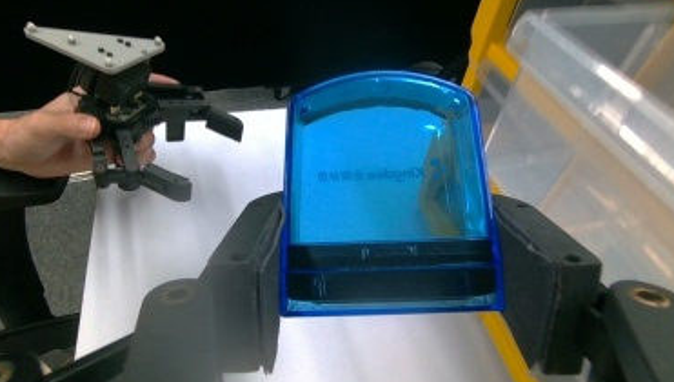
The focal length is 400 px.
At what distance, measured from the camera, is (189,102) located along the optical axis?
1.273 ft

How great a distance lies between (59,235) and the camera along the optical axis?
119.9cm

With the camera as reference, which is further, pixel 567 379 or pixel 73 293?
pixel 73 293

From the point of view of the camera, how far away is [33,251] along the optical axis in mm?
1161

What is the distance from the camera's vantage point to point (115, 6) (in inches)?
44.43

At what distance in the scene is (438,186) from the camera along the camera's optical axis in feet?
0.287

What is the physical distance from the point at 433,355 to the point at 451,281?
0.311 meters

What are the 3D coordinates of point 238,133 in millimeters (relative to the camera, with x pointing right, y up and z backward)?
(-98, 57, -401)

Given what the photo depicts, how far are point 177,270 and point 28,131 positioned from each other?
6.73 inches

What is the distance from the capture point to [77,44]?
12.14 inches

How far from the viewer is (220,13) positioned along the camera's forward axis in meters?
1.229

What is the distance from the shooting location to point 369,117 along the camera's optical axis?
0.090 metres

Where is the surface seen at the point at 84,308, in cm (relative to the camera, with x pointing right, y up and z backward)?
(-22.5, -10.5, -35.7)

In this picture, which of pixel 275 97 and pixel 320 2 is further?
pixel 275 97

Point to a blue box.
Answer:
[387, 193]

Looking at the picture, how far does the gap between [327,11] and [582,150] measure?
1.235m

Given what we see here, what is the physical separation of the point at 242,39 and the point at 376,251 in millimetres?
1366
